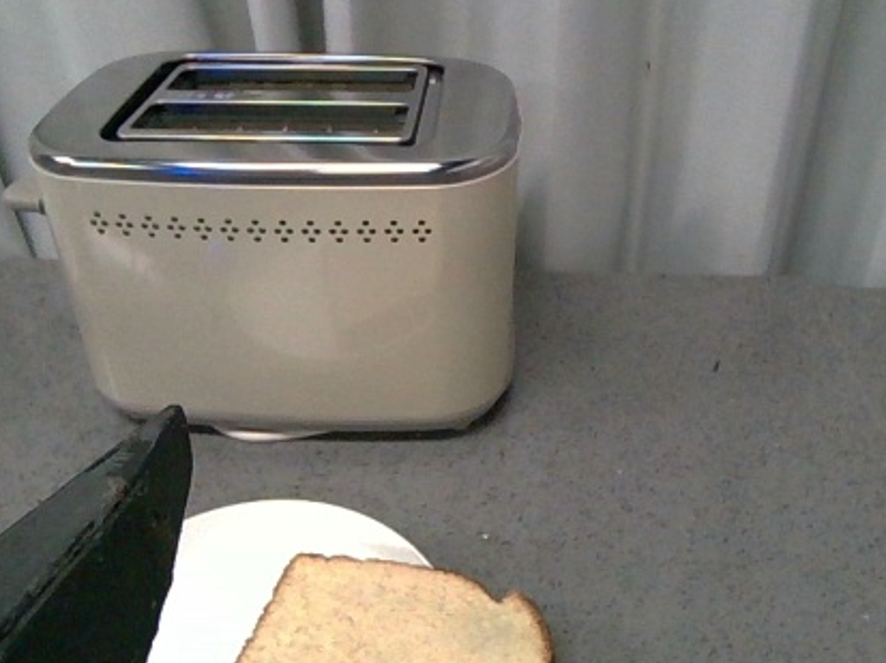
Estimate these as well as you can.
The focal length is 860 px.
Q1. How far left or right of the fingertips is the white plate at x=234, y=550?
A1. 11.8 cm left

Q2. How far from the tips of my gripper is the bread?
A2. 30.4 cm

Q3. Is the toaster to your left, gripper-wise? Write 1 for yes and 0 for no.
A3. 1

Q4. Tell me the along-axis distance from the gripper's tips to the toaster.
A4. 28.6 cm

Q5. How much up-down offset separates the white plate from the TCP's approach line in the tool frame?
A5. 27.9 cm down

